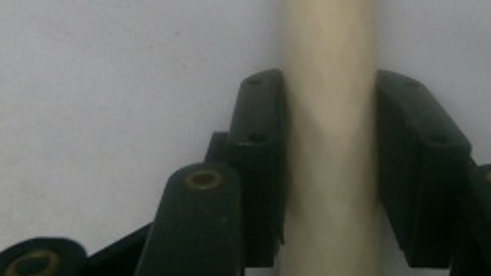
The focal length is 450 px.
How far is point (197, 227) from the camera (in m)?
0.061
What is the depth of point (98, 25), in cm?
12.1
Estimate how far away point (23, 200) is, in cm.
10.6
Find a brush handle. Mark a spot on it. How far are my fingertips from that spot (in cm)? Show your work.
Where the fingertips would meet: pixel (327, 123), depth: about 11.2 cm
Brush handle: pixel (330, 5), depth: about 9.1 cm
Ahead = object depth - fingertip depth = 9.1 - 11.2 = -2.1 cm
Right of the fingertips: about -0.1 cm
Down from the fingertips: about -2.5 cm
Straight-line distance = sqrt(ahead^2 + right^2 + down^2) = sqrt((-2.1)^2 + (-0.1)^2 + (-2.5)^2) = 3.3 cm
